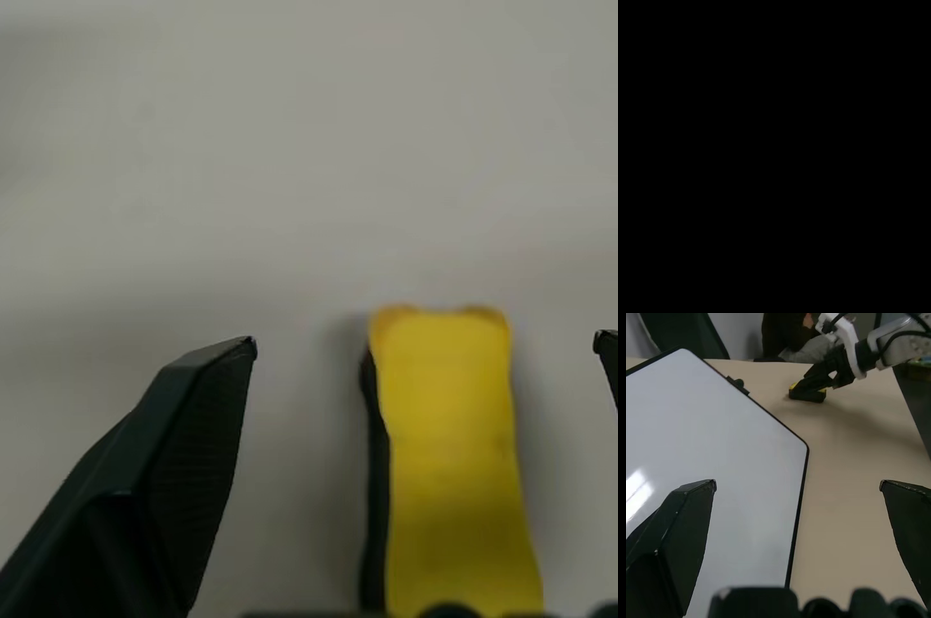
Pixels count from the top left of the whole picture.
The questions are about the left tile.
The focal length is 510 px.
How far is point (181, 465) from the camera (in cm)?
6.8
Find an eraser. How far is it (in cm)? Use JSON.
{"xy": [450, 452], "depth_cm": 11.5}
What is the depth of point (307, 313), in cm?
15.0
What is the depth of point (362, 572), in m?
0.120
